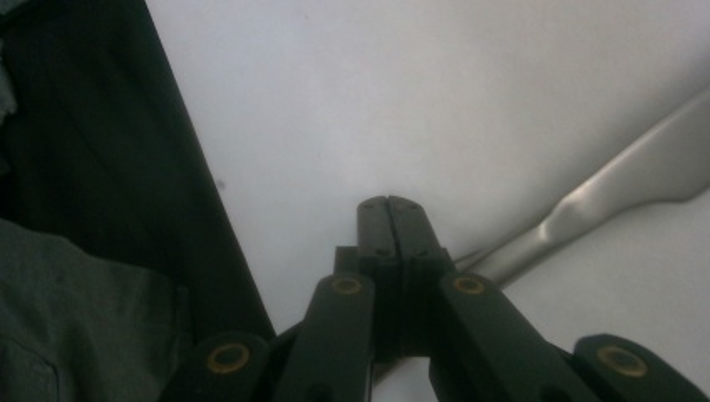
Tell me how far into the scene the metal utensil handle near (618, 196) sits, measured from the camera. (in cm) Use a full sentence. Along the camera's viewing axis, the metal utensil handle near (618, 196) is 10.3 cm out.
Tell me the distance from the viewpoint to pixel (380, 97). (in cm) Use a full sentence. The image puts pixel (380, 97) at a depth of 11.5 cm.
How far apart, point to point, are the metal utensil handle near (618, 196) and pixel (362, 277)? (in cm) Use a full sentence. The estimated distance from pixel (362, 277) to the metal utensil handle near (618, 196) is 8.1 cm.
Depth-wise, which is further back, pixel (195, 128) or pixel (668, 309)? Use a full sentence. Depth comparison of pixel (195, 128) and pixel (668, 309): the farther is pixel (195, 128).
